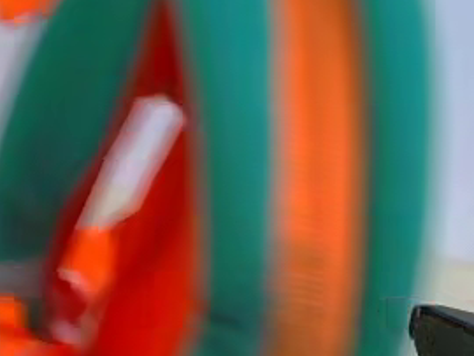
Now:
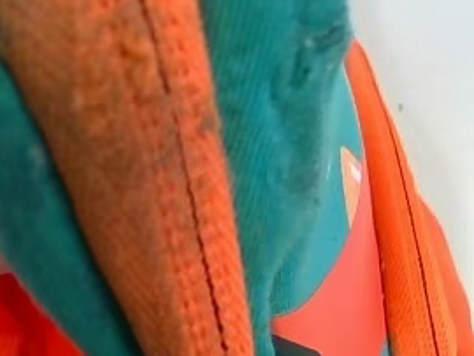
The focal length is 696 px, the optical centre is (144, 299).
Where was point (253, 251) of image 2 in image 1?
moved
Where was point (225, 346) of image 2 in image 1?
moved
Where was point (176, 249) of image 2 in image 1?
moved
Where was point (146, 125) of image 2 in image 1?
moved
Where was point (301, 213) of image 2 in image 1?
moved
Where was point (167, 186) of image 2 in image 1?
moved
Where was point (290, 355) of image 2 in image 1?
on the gripper
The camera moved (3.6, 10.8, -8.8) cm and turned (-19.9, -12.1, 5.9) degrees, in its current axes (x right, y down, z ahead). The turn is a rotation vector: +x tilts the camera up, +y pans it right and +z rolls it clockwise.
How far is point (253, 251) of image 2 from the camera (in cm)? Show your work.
In image 1: it moved, so can't triangulate
Estimated depth: about 6.2 cm
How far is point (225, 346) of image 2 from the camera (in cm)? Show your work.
In image 1: it moved, so can't triangulate
Estimated depth: about 6.1 cm
